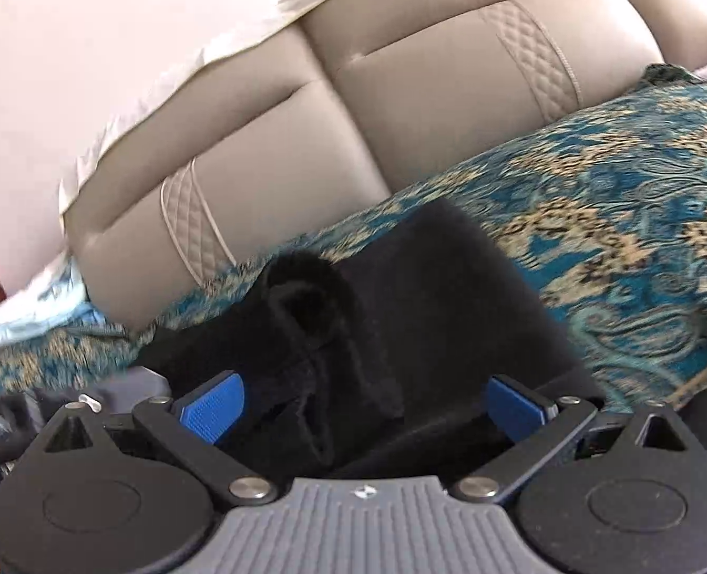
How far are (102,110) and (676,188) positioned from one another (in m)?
1.094

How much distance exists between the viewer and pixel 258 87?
636 millimetres

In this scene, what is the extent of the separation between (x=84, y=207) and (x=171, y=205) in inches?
10.83

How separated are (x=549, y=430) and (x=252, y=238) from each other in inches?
24.49

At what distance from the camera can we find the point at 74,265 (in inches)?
30.84

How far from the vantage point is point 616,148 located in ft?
0.928

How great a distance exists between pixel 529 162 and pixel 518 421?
0.333 m

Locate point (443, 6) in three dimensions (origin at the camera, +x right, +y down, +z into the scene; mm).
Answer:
(157, -504, 556)

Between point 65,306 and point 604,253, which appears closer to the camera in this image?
point 604,253

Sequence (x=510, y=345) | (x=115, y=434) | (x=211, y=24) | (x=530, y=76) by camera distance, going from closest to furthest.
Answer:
(x=115, y=434) < (x=510, y=345) < (x=530, y=76) < (x=211, y=24)

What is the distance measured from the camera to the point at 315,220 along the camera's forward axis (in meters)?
0.639

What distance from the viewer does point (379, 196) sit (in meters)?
0.639

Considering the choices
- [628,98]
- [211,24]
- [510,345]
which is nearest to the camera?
[510,345]

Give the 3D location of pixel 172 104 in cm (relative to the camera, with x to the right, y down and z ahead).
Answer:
(-35.4, -35.1, 64.3)

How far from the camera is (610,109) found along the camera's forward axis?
0.400m

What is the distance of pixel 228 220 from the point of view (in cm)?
64.1

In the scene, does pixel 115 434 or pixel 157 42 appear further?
pixel 157 42

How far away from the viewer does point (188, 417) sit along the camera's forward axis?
0.089 metres

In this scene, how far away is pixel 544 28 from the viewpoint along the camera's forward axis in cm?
51.1

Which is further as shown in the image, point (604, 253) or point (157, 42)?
point (157, 42)

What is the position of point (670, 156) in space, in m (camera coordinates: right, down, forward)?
(0.261, -0.106, 0.230)

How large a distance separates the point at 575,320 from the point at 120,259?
0.783 m

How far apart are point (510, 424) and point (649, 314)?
0.124m
